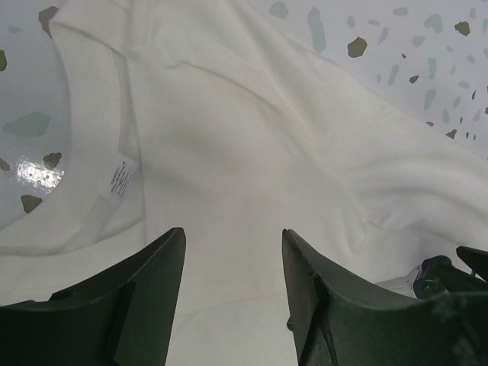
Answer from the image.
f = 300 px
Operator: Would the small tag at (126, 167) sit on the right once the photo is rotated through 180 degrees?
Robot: yes
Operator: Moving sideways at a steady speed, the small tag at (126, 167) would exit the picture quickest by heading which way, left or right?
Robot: left
